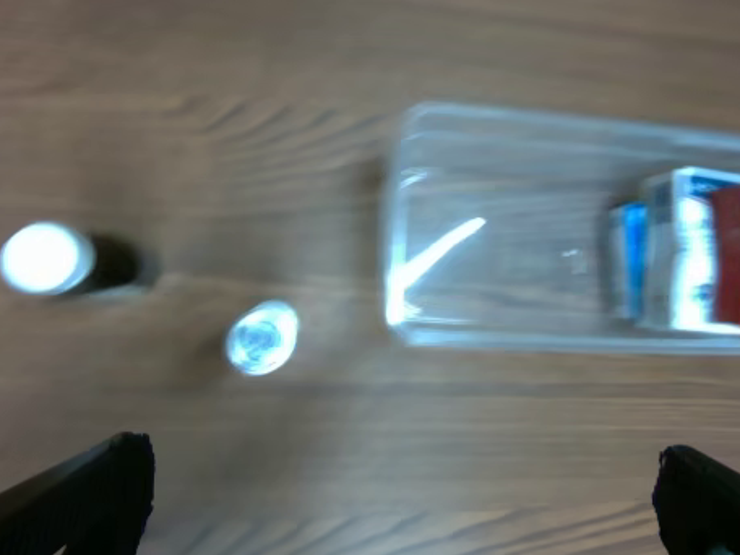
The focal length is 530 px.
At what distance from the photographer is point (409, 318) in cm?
37.4

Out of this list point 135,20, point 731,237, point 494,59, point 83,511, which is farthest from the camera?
point 494,59

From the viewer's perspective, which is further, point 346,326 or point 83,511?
point 346,326

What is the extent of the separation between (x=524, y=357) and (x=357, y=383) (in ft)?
0.409

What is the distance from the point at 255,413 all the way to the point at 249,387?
0.018m

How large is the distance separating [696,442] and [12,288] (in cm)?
50.2

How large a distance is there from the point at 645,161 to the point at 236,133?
286 millimetres

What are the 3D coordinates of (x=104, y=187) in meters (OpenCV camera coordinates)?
(-0.172, -0.059, 0.354)

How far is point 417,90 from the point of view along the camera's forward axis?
0.385 m

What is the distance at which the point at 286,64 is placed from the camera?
1.226ft

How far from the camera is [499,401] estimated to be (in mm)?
379

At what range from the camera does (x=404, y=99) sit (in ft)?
1.259

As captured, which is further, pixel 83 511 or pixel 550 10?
pixel 550 10

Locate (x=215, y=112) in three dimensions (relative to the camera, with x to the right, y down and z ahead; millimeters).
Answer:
(-105, -112, 365)

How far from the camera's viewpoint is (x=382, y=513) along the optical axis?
14.32 inches

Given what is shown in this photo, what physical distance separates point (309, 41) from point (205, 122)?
9.4 centimetres

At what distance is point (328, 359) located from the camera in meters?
0.365

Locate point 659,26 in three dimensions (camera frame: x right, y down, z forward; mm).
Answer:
(238, -206, 415)

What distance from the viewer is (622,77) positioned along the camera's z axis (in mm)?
408

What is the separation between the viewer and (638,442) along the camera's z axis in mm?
392

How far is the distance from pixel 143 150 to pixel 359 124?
0.146 m

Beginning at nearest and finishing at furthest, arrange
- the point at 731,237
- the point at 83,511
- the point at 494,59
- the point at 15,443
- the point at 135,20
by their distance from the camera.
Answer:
the point at 83,511 → the point at 731,237 → the point at 15,443 → the point at 135,20 → the point at 494,59

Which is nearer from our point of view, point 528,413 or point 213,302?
point 213,302
